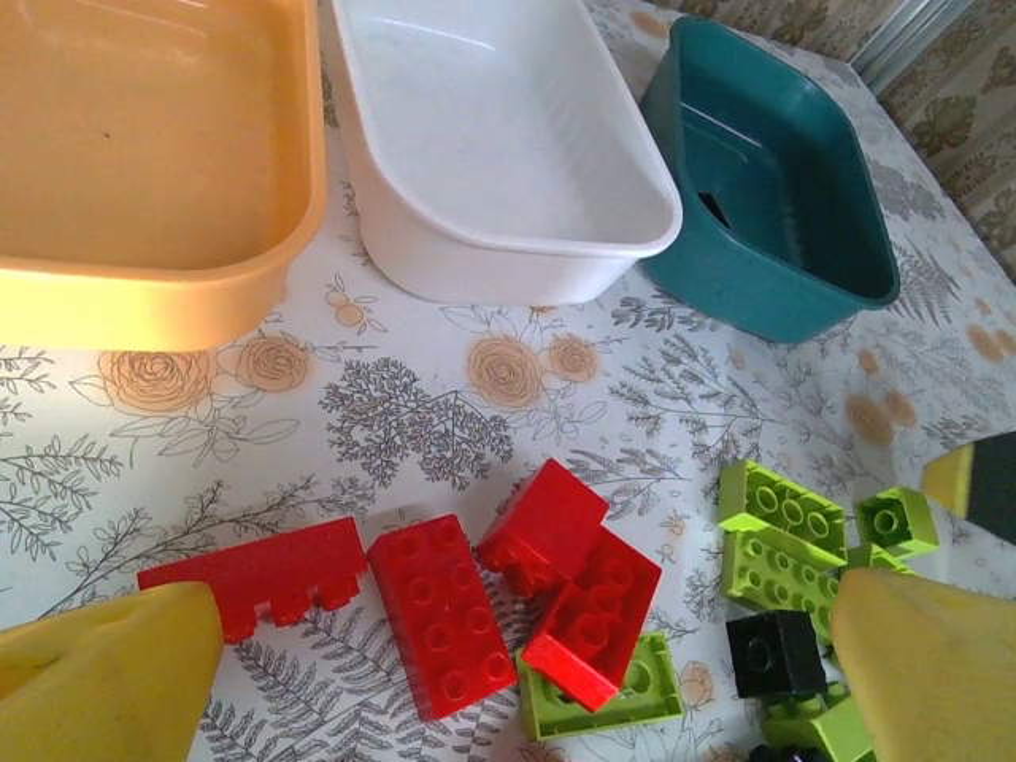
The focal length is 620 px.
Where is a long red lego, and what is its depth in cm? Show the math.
Position in the image: (580, 650)
Edges: (557, 593), (636, 645)
Size in pixels = sqrt((636 - 557)**2 + (645 - 593)**2) = 95 px
Real size ~ 3.4 cm
Distance from the camera = focal length * real size / size in pixels = 620 * 3.4 / 95 = 22.2 cm
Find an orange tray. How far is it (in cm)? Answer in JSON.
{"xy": [164, 126], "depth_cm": 28.6}
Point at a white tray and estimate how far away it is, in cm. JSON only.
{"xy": [513, 183], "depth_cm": 37.0}
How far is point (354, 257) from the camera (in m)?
0.30
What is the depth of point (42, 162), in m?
0.25
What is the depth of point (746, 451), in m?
0.34
